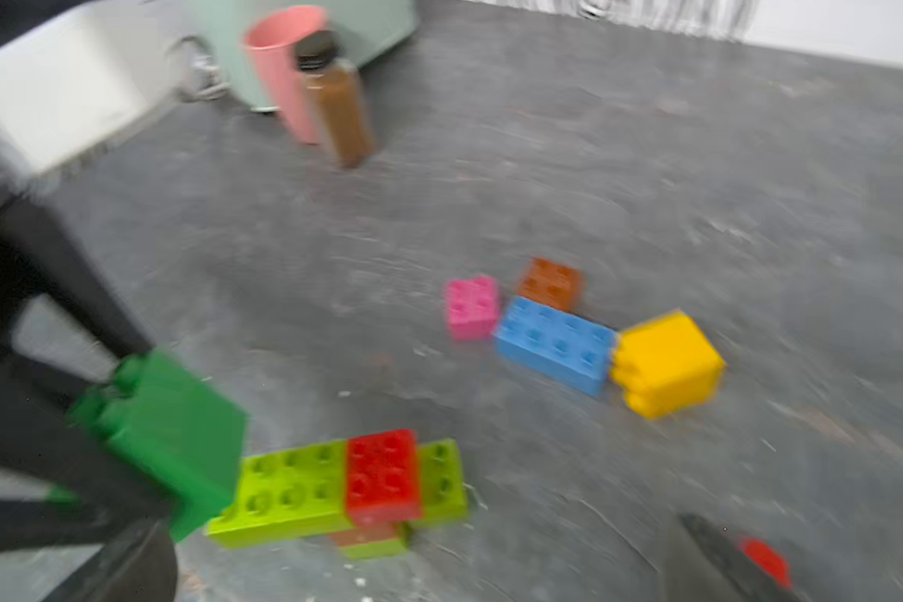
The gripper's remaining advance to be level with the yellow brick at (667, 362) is 150 mm.
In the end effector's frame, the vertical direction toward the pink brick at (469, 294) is down.
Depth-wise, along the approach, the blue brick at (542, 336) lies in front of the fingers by 184 mm.
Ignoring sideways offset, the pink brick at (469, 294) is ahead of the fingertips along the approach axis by 225 mm.
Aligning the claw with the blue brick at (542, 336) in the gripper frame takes 70 mm right and 89 mm down.
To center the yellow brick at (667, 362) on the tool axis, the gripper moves 125 mm right and 79 mm down.
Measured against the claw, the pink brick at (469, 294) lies right.
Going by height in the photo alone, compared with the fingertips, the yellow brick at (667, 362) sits higher.
